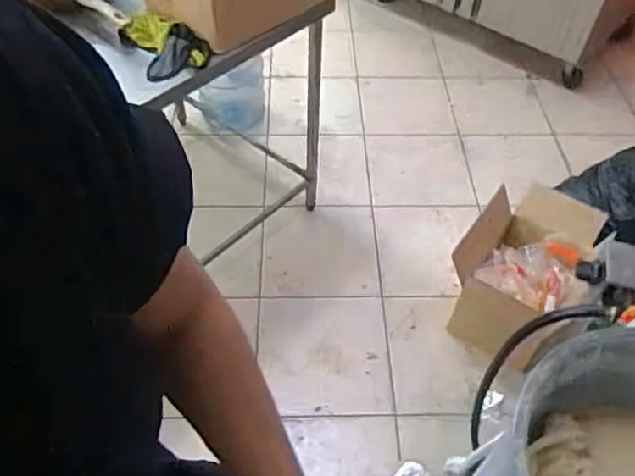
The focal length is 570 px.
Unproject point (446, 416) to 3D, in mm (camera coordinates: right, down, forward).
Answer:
(361, 499, 1583)

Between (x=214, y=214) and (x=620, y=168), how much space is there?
4.690ft

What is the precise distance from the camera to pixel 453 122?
238.7 cm

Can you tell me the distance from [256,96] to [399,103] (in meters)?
0.642

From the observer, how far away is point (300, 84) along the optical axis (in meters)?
2.558

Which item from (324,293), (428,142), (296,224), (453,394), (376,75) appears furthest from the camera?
(376,75)

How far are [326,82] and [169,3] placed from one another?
1.342m

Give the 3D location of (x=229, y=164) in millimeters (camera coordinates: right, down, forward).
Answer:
(-347, -289, 2230)

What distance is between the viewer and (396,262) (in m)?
1.943

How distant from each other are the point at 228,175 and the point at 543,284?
120.8 centimetres

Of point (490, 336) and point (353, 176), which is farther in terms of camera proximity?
point (353, 176)

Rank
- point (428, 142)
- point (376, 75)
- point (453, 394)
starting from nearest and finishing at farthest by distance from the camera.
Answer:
point (453, 394) < point (428, 142) < point (376, 75)

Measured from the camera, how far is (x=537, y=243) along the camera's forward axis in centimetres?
170.9

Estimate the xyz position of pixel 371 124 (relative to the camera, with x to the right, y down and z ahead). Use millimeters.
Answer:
(232, -488, 2422)

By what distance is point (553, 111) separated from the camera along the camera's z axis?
2.422m

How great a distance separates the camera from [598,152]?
88.36 inches

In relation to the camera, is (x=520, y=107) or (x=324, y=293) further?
(x=520, y=107)

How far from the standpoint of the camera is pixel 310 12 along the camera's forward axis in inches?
55.36

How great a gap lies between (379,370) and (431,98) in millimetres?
1352

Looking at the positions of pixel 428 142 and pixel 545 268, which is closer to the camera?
pixel 545 268

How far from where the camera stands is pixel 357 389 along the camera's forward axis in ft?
5.360

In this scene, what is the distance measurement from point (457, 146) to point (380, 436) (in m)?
1.260

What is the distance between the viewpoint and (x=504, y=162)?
2.254 meters
